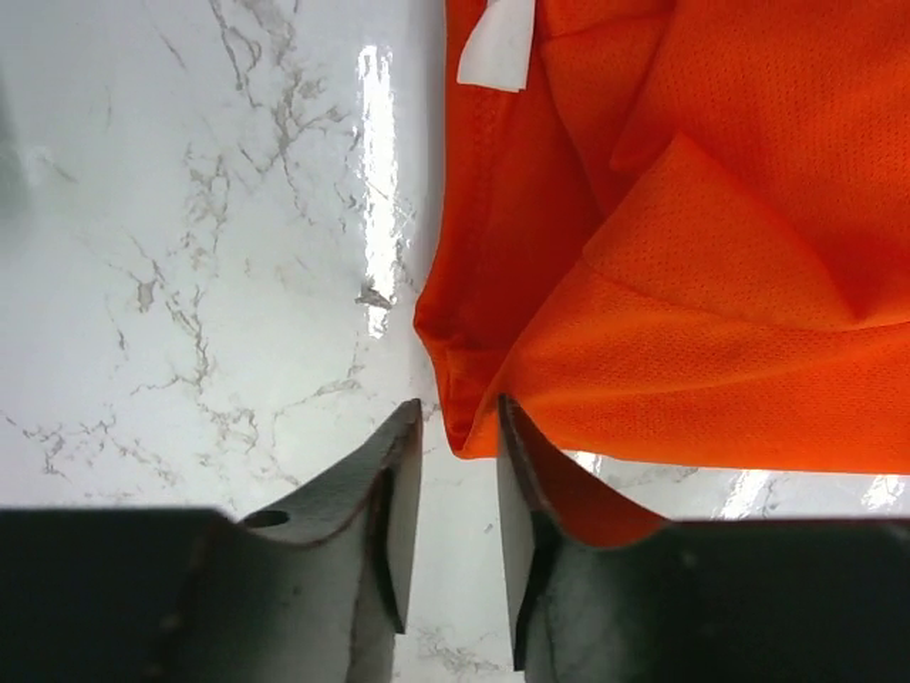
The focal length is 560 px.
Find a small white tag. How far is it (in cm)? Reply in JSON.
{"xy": [494, 63], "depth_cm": 12.5}
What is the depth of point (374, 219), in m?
0.159
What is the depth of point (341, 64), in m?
0.138
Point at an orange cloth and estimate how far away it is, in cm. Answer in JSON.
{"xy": [671, 266], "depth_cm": 12.0}
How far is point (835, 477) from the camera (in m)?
0.205
